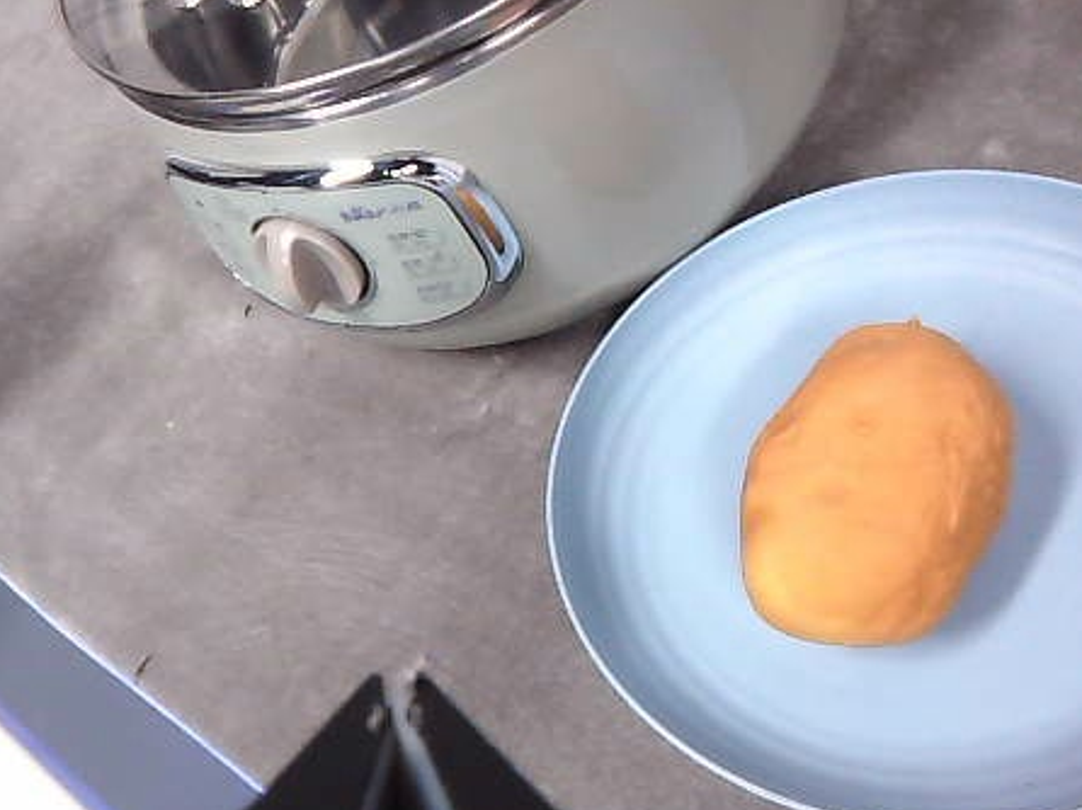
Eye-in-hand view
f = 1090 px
I'd like the distance from the camera to the steamer. 32.1cm.
What is the true length of the potato, not its size in pixels? 8.8cm.
Can you see whether the potato or the plate is farther from the camera? The plate.
